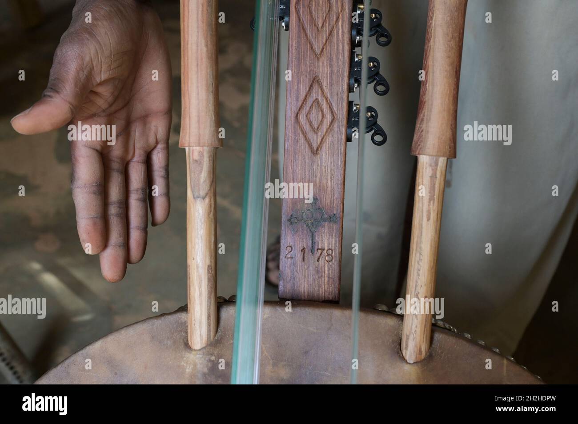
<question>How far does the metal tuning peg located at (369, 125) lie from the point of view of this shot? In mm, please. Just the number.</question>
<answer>643</answer>
